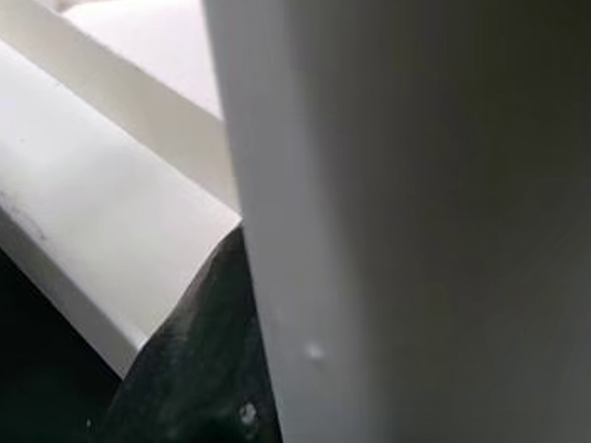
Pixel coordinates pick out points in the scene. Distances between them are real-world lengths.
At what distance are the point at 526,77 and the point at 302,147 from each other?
0.92 inches

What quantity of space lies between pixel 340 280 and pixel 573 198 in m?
0.022

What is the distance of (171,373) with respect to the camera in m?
0.066

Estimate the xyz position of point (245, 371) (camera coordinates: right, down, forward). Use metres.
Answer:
(-0.004, 0.014, 0.065)

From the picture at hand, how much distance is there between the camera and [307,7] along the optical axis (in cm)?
6.0

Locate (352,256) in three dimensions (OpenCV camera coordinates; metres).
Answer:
(0.005, 0.003, 0.062)

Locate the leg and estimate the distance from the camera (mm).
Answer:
(526, 152), 52 mm

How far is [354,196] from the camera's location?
60 millimetres

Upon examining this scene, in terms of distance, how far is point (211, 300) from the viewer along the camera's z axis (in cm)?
7.2

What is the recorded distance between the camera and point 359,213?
0.060 metres

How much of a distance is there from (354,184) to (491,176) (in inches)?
0.49

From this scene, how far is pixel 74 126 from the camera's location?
0.719 feet

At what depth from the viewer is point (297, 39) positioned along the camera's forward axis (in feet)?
0.203

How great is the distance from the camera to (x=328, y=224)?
0.063 metres
